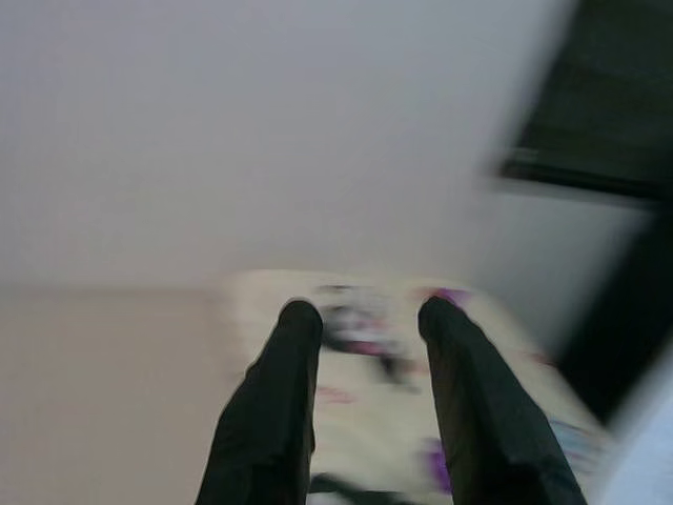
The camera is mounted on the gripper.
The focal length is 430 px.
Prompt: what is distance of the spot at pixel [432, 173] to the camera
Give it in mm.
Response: Roughly 898 mm.

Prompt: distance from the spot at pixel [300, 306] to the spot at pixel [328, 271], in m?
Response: Roughly 0.767 m.

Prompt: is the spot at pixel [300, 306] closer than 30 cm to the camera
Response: Yes.

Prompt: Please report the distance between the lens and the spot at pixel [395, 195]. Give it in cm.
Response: Roughly 89.6 cm.

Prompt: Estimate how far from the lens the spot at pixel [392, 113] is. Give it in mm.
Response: Roughly 822 mm.

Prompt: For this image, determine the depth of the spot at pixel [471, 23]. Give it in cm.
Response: Roughly 79.7 cm.

